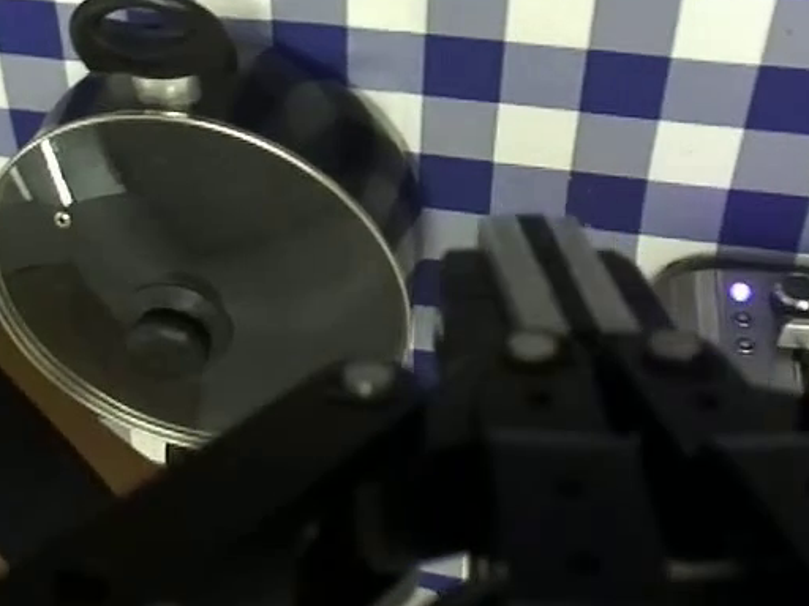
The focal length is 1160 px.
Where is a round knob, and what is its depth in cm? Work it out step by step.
Pixel: (168, 336)
Opposite edges: (125, 336), (209, 350)
Size in the image = √((209 − 125)² + (350 − 336)²) = 85 px
Physical size ≈ 5.0 cm
Depth = focal length × physical size ÷ size in the image = 1160 × 5.0 ÷ 85 = 68.2 cm
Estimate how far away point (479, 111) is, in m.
0.673
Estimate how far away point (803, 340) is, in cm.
55.8
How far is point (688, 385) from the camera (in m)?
0.125
